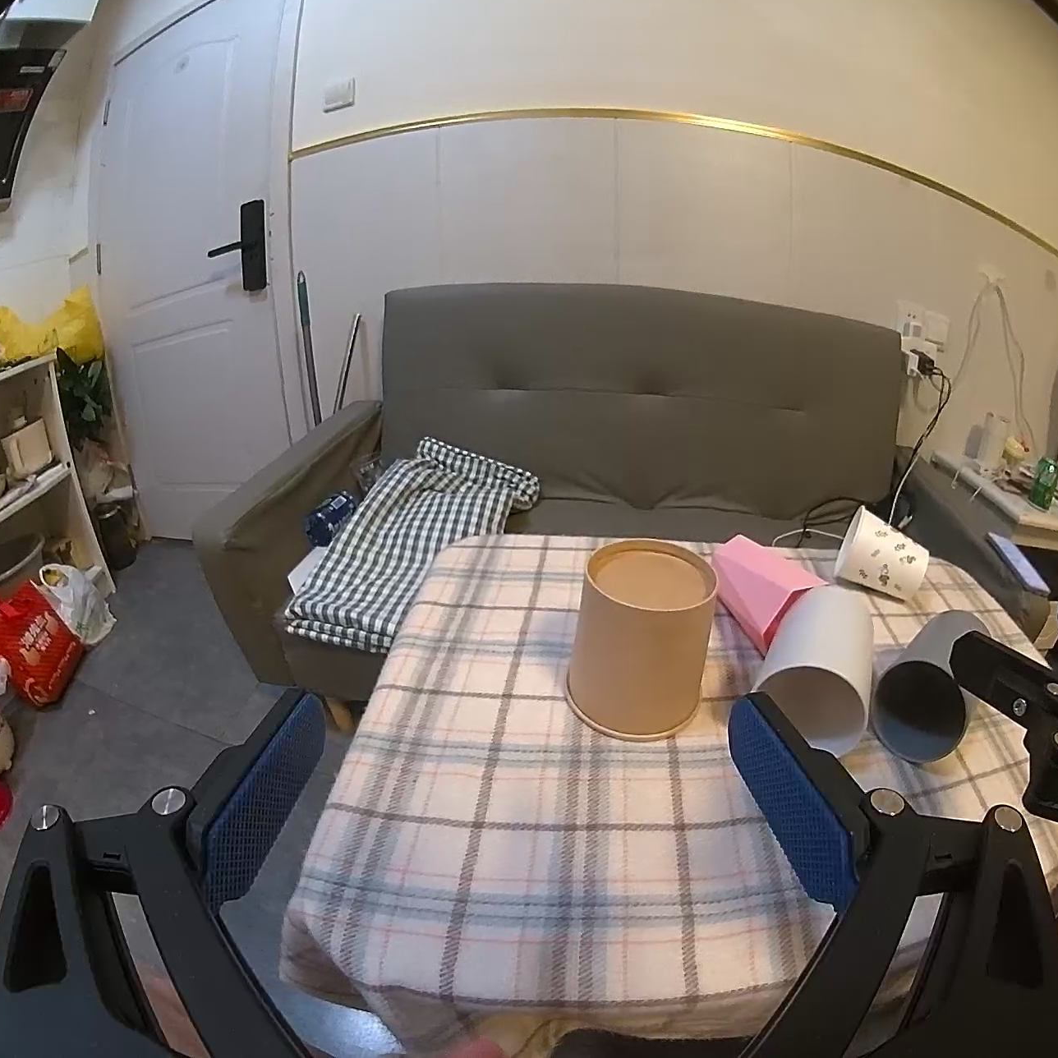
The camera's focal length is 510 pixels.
The real-world width of the tan cup at x=650, y=596 is close to 7.2 cm.
Between the checked cloth at x=441, y=496 and the white cup at x=879, y=558, the more distant from the lens is the checked cloth.
In the real world, the longest dimension of the tan cup at x=650, y=596 is about 11.7 cm.
